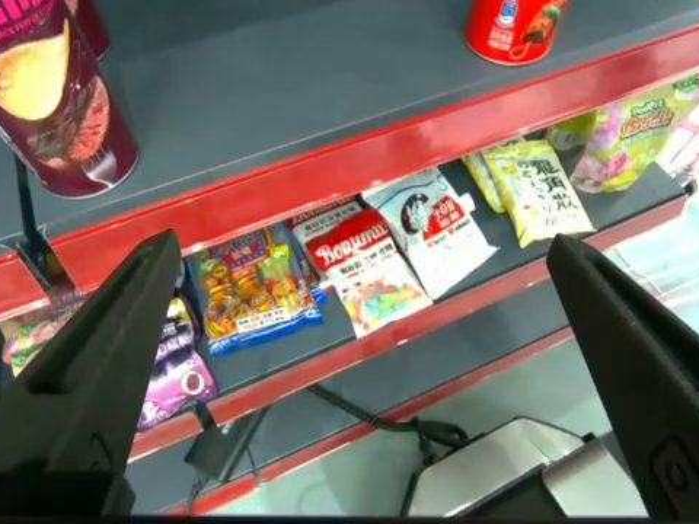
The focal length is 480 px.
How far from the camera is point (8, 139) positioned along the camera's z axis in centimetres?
25.1

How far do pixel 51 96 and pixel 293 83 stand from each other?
16.5 centimetres

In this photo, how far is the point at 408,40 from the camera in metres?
0.377

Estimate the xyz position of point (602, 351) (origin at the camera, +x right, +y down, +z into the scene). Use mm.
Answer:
(54, 19, 103)

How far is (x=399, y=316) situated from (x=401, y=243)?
0.114 meters

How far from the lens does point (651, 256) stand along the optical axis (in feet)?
4.290

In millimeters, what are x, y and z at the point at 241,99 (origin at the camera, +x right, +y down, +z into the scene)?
(-78, -116, 339)

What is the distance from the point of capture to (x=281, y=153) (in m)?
0.313

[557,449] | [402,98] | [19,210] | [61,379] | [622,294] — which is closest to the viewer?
[61,379]

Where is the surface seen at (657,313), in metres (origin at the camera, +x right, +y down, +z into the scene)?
(0.061, 0.010, 0.095)

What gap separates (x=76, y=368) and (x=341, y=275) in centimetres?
61.9

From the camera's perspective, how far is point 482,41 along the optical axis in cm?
36.1

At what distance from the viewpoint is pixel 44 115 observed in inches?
9.39

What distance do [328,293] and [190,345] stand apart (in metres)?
0.211

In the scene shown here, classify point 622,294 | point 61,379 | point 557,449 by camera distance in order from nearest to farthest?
point 61,379 < point 622,294 < point 557,449

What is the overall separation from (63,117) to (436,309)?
581mm

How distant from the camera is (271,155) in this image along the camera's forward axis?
31.1 centimetres

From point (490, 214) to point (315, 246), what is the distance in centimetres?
30.3

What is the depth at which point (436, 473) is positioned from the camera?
88.1cm

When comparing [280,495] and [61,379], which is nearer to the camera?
[61,379]

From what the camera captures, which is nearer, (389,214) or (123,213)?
(123,213)

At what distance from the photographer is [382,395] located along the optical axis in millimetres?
1065

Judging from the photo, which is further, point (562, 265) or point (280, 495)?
point (280, 495)
